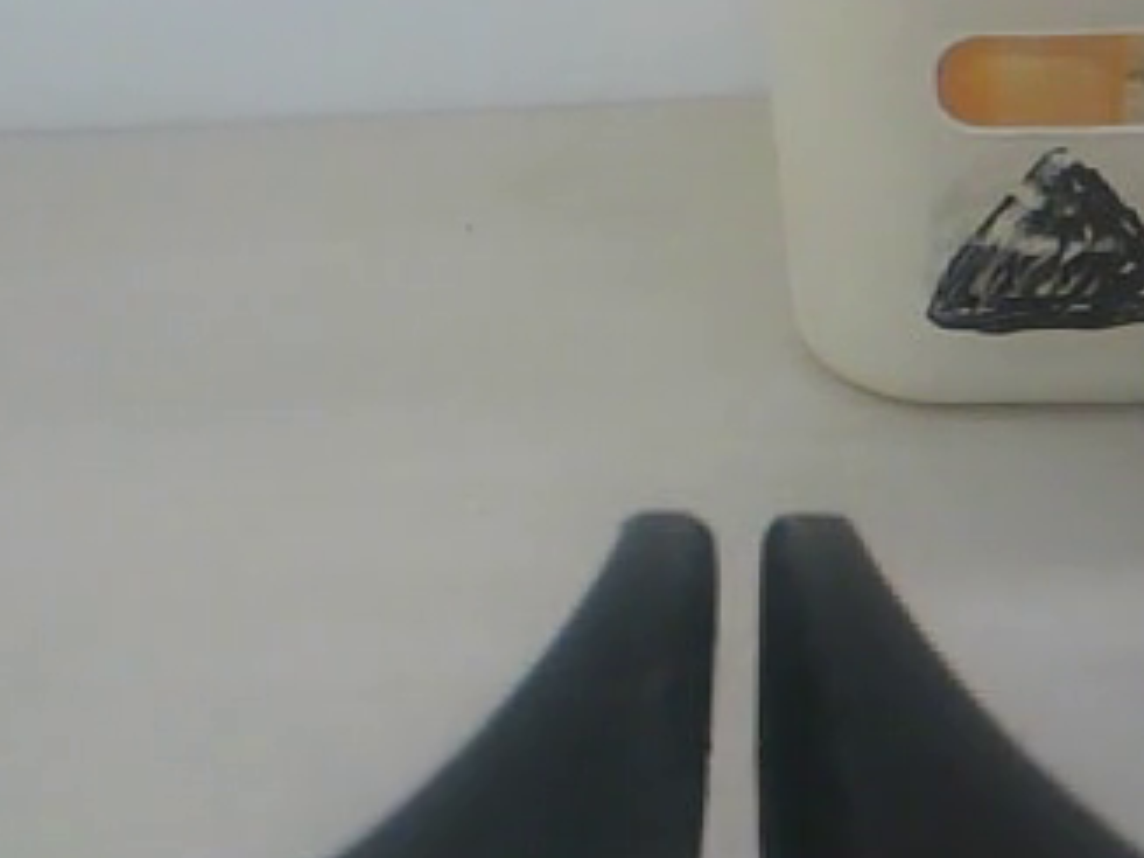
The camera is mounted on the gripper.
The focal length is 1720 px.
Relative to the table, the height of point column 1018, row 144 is 4 inches.
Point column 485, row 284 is 0 inches above the table.
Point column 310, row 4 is 2 inches above the table.
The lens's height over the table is 11 inches.
